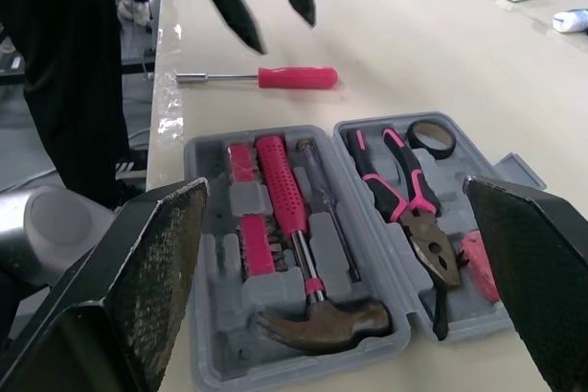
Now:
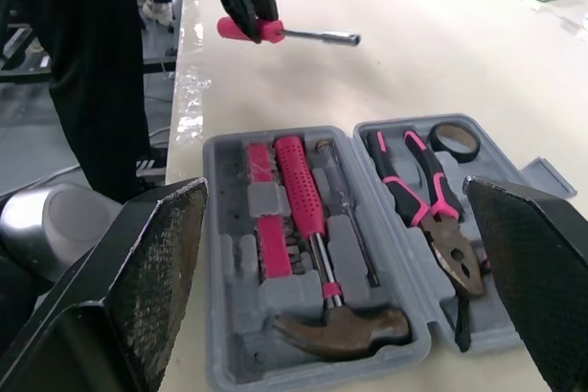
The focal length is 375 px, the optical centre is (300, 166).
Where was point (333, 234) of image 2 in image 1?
[315, 231]
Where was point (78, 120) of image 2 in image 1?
[54, 122]
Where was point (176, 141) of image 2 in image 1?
[157, 142]
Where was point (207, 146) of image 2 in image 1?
[188, 147]
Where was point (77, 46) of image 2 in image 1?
[51, 47]
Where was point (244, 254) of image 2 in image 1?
[227, 253]
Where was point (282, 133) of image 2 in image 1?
[262, 133]
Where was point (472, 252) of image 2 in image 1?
[449, 245]
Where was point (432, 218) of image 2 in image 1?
[410, 213]
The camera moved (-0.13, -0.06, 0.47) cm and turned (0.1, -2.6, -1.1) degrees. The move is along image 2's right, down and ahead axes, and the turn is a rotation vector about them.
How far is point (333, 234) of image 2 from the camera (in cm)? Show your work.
Same point in image 1: (315, 231)
Lens distortion: small
Without the rotation = (315, 231) rotated by (-0.1, 2.6, 1.1) degrees = (331, 232)
Disparity in x = 331 - 333 = -2 px, too small to triangulate
Estimated depth: about 25.9 cm
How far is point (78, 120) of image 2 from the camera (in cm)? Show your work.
Same point in image 1: (54, 122)
Lens distortion: small
Without the rotation = (54, 122) rotated by (-0.1, 2.6, 1.1) degrees = (79, 119)
Disparity in x = 79 - 78 = 1 px, too small to triangulate
Estimated depth: about 90.4 cm
